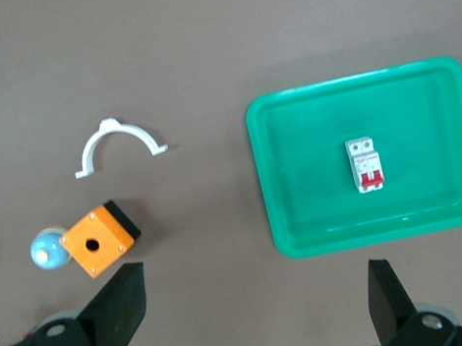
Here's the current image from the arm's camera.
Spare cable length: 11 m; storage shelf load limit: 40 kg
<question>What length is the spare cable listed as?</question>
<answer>11 m</answer>
<question>In the left-right direction, how far is the breaker at (367, 164) from the fingers in m? A rough figure will do. Use a full sentence.</question>
<answer>The left/right gap between the gripper fingers and the breaker at (367, 164) measures 0.14 meters to the right.</answer>
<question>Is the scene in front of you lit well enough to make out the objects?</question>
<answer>Yes, it's evenly lit</answer>
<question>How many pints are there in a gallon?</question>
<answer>There are 8 pints in a gallon.</answer>
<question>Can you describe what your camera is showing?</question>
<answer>A green tray holding a small white device with a red switch sits on a grey-brown surface, with a white curved piece, an orange block and a blue round object to its left and two black gripper fingers at the bottom.</answer>
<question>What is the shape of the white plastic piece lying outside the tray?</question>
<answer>A curved arch</answer>
